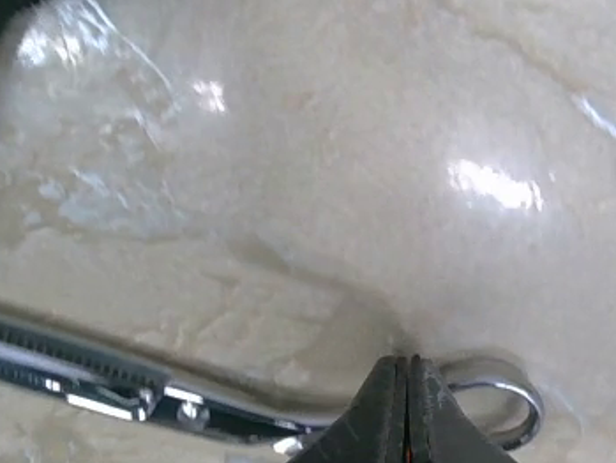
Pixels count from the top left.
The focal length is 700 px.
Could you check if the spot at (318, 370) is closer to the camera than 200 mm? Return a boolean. true
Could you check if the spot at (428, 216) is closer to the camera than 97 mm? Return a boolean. false
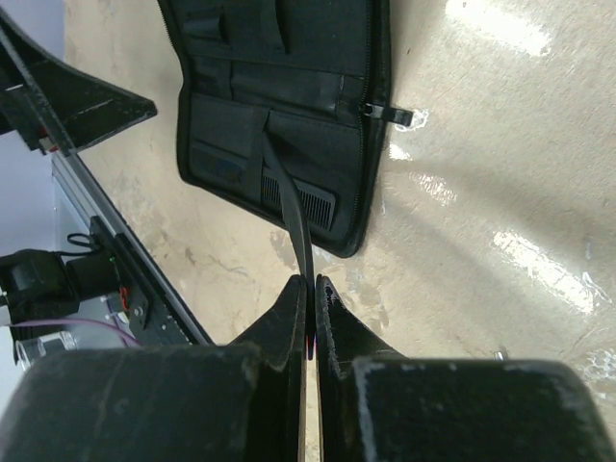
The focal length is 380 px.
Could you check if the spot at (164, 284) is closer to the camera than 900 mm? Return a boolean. true
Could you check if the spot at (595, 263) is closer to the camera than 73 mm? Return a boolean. false
